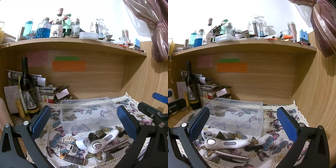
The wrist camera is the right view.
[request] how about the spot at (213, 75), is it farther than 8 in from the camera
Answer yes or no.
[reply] yes
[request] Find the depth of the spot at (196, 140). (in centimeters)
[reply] 18.4 cm or so.
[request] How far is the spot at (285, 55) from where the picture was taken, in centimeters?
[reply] About 44.5 cm from the camera.
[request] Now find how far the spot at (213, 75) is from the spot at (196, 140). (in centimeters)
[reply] Close to 43.2 cm.
